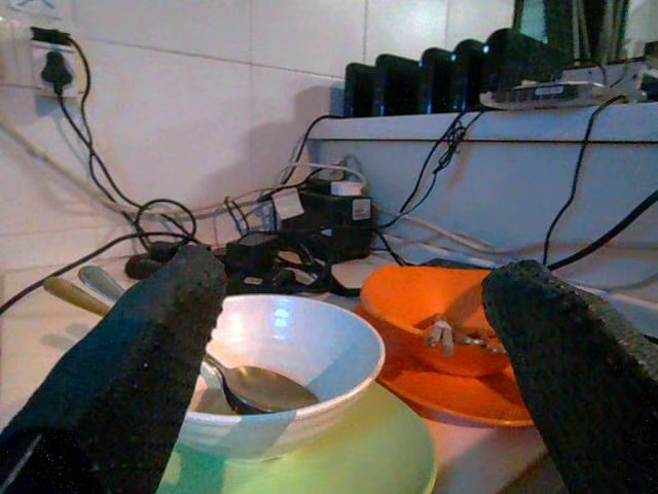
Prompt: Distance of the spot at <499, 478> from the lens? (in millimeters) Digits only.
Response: 246

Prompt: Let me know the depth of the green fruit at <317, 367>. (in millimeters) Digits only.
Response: No green fruit in this image

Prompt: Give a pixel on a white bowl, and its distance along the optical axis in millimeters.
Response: <279, 364>, 305 mm

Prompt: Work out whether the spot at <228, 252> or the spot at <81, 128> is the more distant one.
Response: spot at <81, 128>

